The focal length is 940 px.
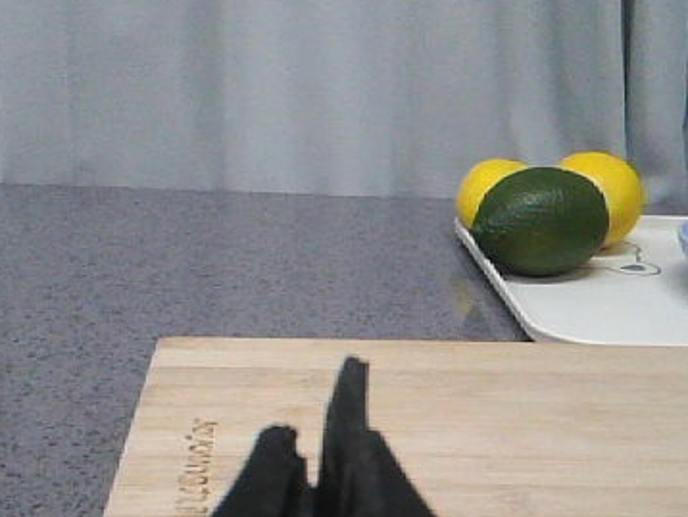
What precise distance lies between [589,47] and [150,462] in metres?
0.57

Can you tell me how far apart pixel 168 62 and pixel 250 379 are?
440mm

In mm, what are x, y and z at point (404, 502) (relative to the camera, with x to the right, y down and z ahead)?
(6, 25, 98)

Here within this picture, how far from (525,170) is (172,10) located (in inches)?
12.69

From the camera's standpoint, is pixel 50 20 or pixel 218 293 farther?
pixel 50 20

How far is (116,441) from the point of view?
1.179ft

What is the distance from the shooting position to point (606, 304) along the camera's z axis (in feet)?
1.77

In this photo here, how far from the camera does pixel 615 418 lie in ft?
1.19

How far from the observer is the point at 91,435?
0.36 m

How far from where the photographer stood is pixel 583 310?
1.735 ft

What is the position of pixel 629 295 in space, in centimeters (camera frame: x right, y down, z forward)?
(16.9, 2.2, 56.1)

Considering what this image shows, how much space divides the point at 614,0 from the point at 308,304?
0.40m

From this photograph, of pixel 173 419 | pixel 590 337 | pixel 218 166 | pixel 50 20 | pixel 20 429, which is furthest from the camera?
pixel 218 166

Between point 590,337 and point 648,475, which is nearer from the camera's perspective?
point 648,475

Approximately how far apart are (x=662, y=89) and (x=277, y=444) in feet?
2.43

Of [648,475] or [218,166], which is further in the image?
[218,166]

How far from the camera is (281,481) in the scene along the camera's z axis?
10.6cm

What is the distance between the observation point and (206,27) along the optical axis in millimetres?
751

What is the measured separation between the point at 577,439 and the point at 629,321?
0.601ft

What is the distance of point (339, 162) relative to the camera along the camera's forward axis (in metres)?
0.79

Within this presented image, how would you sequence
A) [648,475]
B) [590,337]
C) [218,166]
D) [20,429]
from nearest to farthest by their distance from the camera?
[648,475]
[20,429]
[590,337]
[218,166]

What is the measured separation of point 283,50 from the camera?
761 mm

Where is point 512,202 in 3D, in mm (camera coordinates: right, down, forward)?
(100, -33, 563)
